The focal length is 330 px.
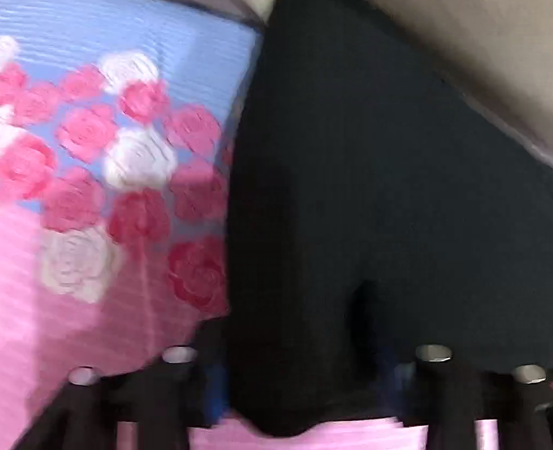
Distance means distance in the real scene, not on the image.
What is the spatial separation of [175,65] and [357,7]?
0.403 feet

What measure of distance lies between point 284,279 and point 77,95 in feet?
0.424

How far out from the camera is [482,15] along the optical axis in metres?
0.160

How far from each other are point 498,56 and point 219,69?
20.2cm

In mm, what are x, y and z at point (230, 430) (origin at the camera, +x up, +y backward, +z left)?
(-95, -132, 23)

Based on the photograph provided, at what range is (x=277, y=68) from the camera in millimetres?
152

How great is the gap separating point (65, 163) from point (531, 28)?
28.6 cm

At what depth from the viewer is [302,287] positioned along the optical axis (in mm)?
115

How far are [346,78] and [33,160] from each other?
159mm

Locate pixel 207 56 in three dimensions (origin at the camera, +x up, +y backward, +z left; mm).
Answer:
(95, -170, 41)

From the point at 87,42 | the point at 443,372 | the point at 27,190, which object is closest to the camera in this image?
the point at 443,372

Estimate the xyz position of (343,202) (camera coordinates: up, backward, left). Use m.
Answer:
(0.010, -0.140, -0.029)

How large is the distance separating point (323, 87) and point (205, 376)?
13.6 cm

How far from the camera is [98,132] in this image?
131 mm

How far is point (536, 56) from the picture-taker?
164mm

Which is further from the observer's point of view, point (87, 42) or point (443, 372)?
point (87, 42)

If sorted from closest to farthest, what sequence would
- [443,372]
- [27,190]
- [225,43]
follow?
[443,372] → [27,190] → [225,43]

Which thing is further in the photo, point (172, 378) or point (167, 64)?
point (167, 64)

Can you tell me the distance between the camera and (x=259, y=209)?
129mm

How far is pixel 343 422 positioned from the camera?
15.1cm

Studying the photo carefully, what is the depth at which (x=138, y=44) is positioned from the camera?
15.6cm

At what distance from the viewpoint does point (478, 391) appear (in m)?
0.059

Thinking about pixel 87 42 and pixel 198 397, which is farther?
pixel 87 42
